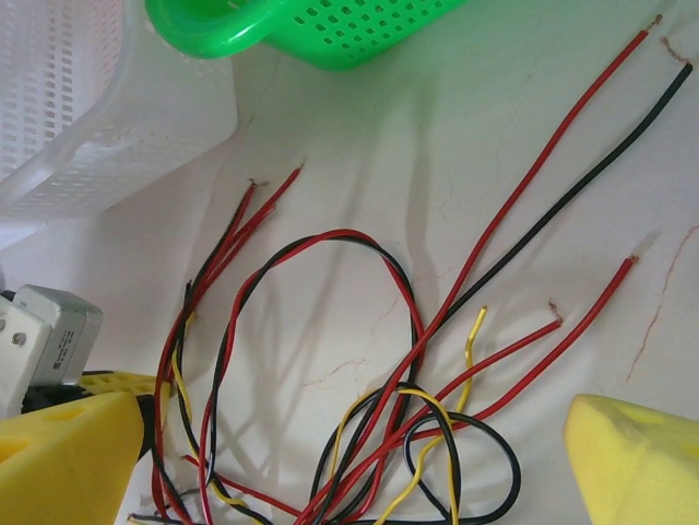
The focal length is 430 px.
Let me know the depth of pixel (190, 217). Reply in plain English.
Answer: The depth of pixel (190, 217) is 13 inches.
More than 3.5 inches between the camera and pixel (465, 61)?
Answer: yes
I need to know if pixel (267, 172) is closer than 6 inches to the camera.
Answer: no
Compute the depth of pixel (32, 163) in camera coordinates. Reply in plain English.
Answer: The distance from the camera to pixel (32, 163) is 9 inches.
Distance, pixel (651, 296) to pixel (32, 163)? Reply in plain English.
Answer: A string stretched from pixel (651, 296) to pixel (32, 163) would measure 12 inches.
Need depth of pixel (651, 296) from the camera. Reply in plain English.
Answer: The camera's distance to pixel (651, 296) comes out to 7 inches.
